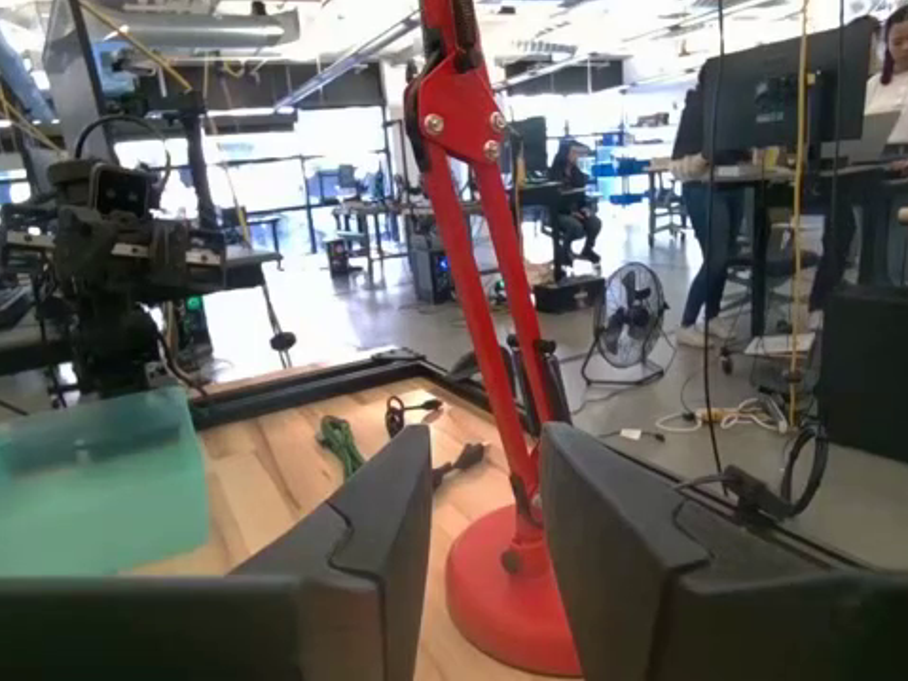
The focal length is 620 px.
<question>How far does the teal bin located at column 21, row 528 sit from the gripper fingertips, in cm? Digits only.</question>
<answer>43.8</answer>
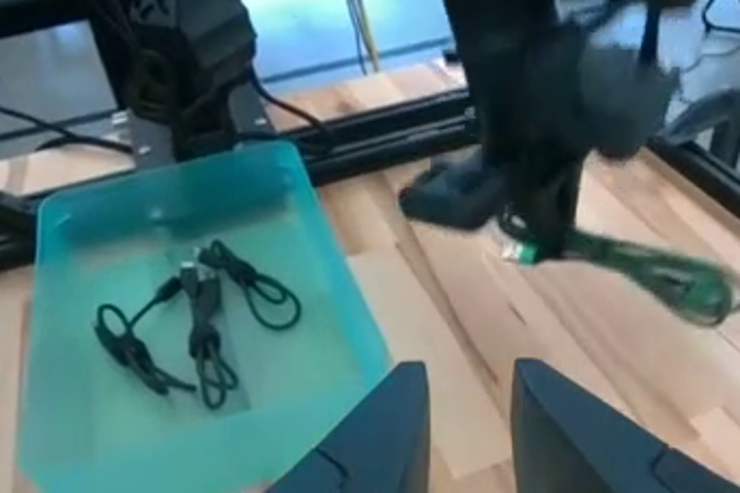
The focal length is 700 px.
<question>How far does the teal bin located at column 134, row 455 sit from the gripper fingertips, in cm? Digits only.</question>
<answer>27.3</answer>
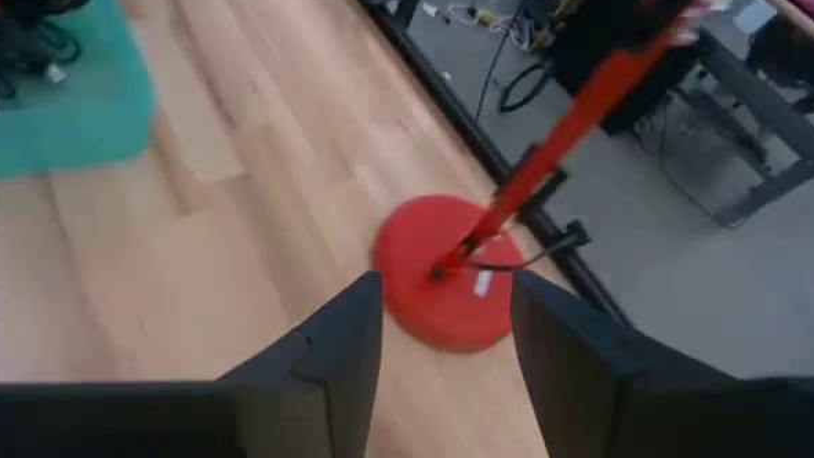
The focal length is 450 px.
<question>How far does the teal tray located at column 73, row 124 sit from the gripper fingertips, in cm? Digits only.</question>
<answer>31.4</answer>
